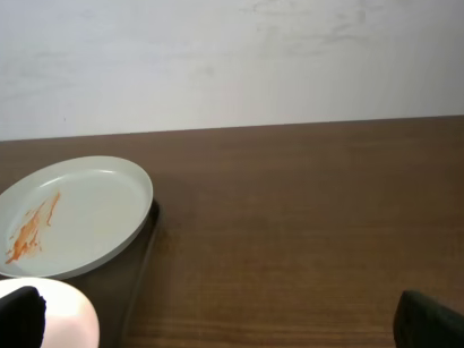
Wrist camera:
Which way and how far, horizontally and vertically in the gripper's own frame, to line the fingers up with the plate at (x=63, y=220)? 17.3 centimetres left, 14.8 centimetres down
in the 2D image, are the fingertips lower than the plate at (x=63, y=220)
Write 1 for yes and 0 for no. 1
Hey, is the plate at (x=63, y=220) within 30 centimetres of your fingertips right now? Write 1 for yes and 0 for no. 0
